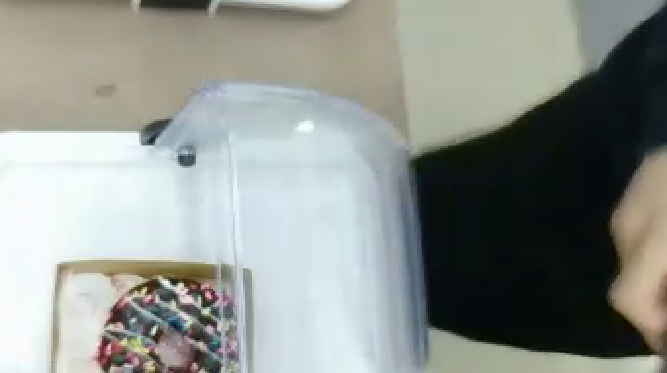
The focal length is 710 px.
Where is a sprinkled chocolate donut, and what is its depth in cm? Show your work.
Pixel: (169, 352)
Opposite edges: (98, 349), (233, 349)
Size in pixels = 233 - 98 = 135 px
Real size ≈ 8.5 cm
Depth = focal length × real size / size in pixels = 710 × 8.5 / 135 = 44.7 cm
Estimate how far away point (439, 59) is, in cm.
164.3
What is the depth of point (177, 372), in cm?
43.7
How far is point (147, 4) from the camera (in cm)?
50.4
